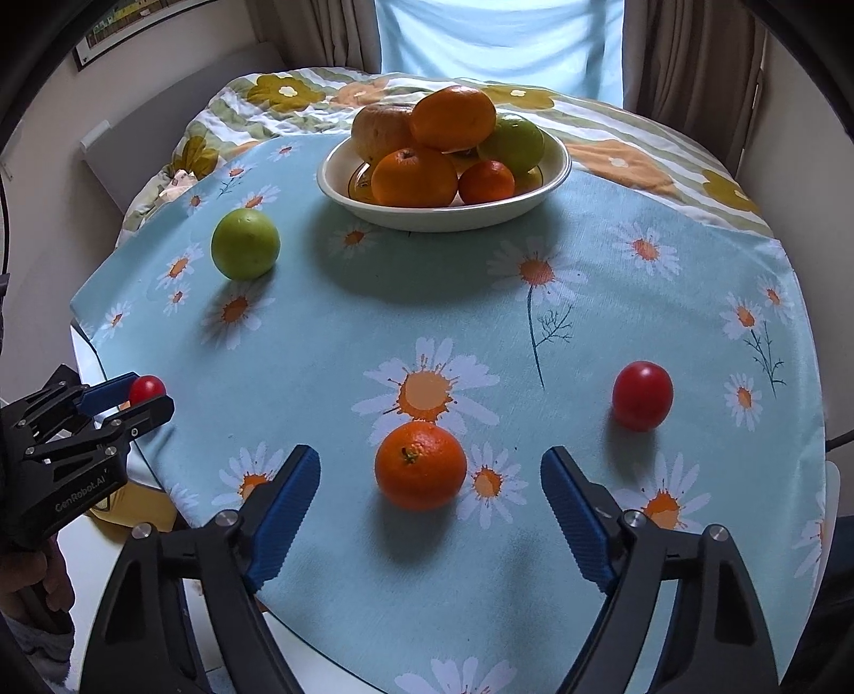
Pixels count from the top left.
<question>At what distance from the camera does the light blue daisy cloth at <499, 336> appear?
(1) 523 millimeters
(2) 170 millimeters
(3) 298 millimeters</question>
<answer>2</answer>
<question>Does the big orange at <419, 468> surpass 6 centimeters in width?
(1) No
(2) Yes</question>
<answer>1</answer>
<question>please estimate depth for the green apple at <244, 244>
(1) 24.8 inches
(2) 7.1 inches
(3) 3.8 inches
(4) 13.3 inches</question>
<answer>2</answer>
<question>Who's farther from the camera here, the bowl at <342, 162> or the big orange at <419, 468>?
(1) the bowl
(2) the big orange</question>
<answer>1</answer>
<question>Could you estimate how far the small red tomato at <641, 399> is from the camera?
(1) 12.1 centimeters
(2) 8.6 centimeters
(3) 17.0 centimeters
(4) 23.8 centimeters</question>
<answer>1</answer>
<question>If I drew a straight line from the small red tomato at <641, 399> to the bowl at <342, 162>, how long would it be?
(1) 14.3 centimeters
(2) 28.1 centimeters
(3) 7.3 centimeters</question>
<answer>2</answer>
